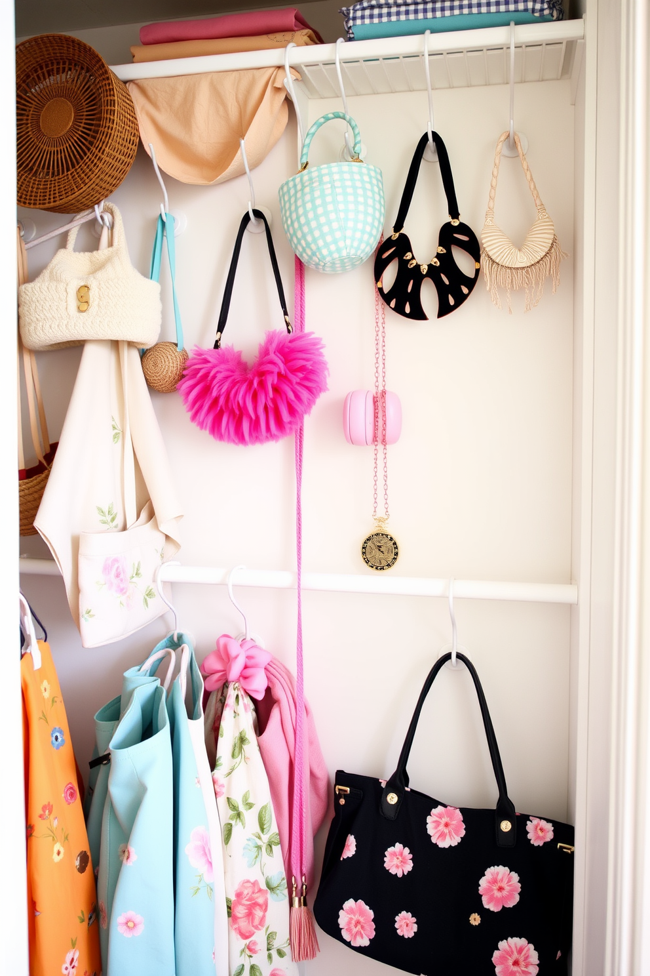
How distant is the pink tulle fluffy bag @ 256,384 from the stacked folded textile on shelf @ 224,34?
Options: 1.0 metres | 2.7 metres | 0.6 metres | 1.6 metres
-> 0.6 metres
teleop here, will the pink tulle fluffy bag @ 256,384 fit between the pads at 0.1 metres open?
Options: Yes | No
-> No
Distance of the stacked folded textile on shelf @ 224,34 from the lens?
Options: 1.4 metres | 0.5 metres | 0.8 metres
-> 1.4 metres
